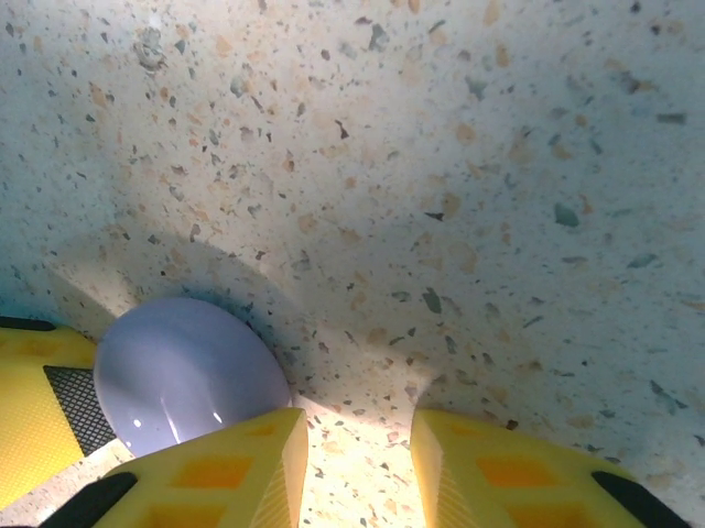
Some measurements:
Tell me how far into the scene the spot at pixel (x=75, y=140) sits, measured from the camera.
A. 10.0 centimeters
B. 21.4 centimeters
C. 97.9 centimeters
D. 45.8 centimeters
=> A
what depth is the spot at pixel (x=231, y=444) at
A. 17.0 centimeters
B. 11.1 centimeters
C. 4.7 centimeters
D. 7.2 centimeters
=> D
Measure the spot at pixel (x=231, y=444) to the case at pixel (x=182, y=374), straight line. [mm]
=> 23 millimeters
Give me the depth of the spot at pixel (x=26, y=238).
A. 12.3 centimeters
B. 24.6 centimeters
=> A
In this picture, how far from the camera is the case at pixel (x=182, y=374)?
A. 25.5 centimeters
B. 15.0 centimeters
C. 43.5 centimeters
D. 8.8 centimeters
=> D
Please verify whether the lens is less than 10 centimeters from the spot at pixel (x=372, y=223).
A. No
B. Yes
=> B
